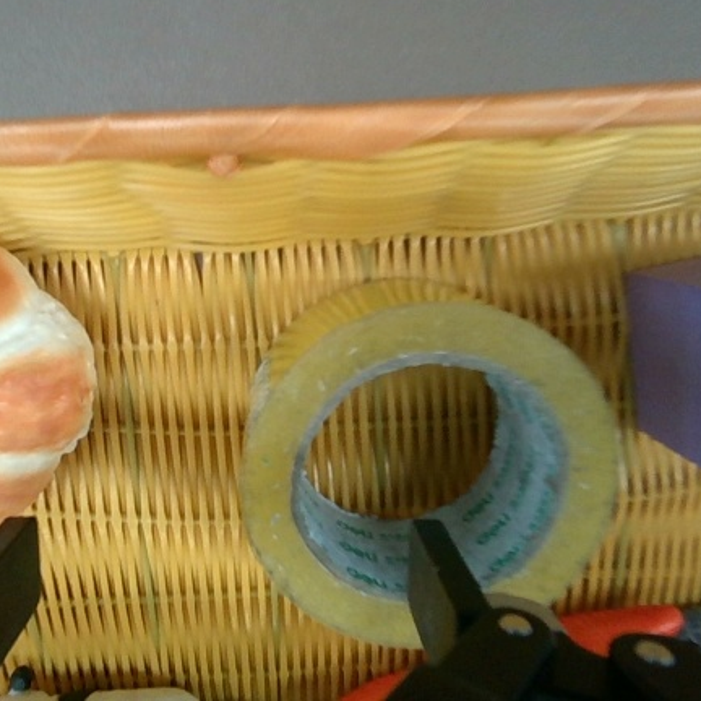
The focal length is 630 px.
Does the basket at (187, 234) appear on the left or right relative to the tool tip?
Answer:
Left
Does the tape appear on the left or right relative to the tool tip?
Answer:
Right
What is the forward (approach-axis) distance from the jaw tips to the tape?
Answer:
3.4 centimeters
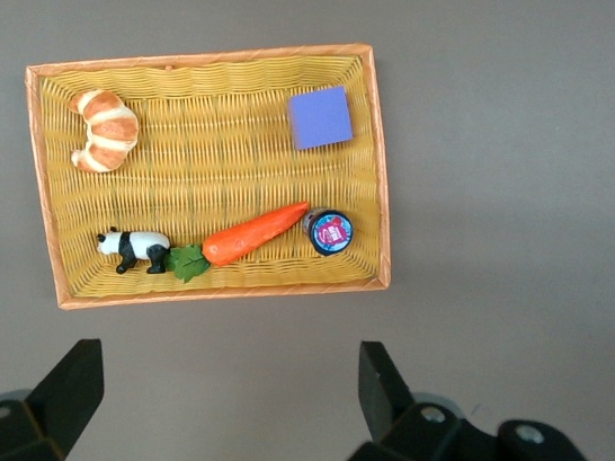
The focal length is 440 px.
Does the basket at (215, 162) appear on the left or right relative to the tool tip?
Answer:
Left
What is the forward (approach-axis) distance from the jaw tips to the basket?
Answer:
40.1 centimeters
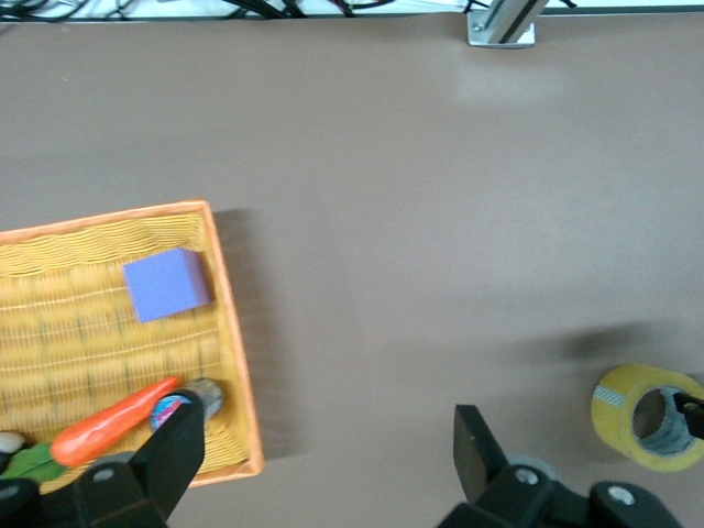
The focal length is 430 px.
Does the basket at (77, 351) appear on the left or right relative to the tool tip?
Answer:
Left
What is the forward (approach-axis) distance from the jaw tips to the basket?
Answer:
30.7 centimeters
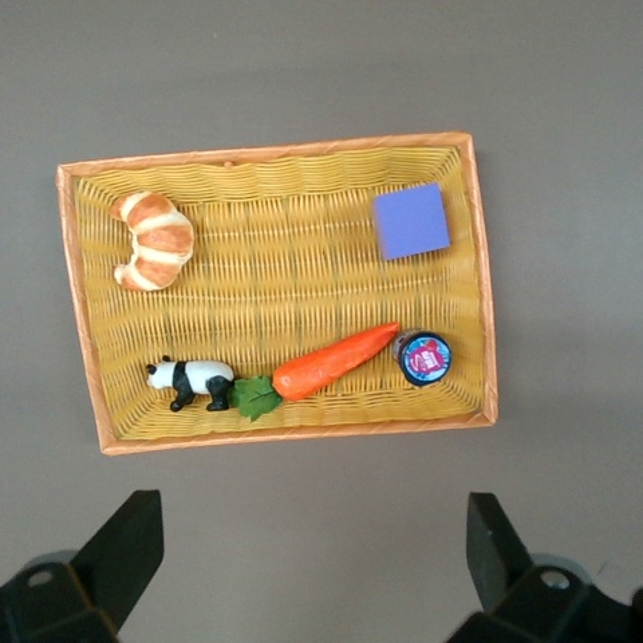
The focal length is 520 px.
Does the basket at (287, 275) appear on the left or right relative to the tool tip?
Answer:
Left
What is the forward (approach-axis) distance from the jaw tips to the basket?
Answer:
39.8 centimeters
